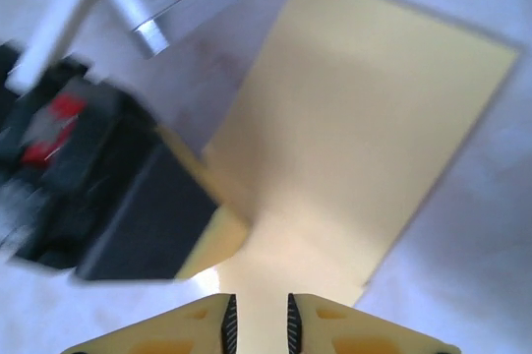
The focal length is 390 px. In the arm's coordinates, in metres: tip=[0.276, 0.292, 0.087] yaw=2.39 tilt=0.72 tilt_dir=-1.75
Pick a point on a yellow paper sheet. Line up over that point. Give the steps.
Yellow paper sheet: pixel (362, 95)
Where the gripper would land: (340, 273)
Error right in the picture: about 0.012 m
Error up in the picture: about 0.075 m
Picture right, in the arm's axes = (cos(yaw), sin(yaw)) = (cos(2.39), sin(2.39)) = (-0.731, 0.683)
Picture up, in the arm's axes = (-sin(yaw), cos(yaw)) = (-0.683, -0.731)
Move = error right * picture right + error up * picture up = 0.012 * (-0.731, 0.683) + 0.075 * (-0.683, -0.731) = (-0.060, -0.047) m
Goal = tip + move = (0.276, 0.292) + (-0.060, -0.047) = (0.216, 0.245) m
Length of the move = sqrt((-0.060)^2 + (-0.047)^2) = 0.076 m
Lined up to begin with (within 0.02 m)? 0.076 >= 0.02, so no
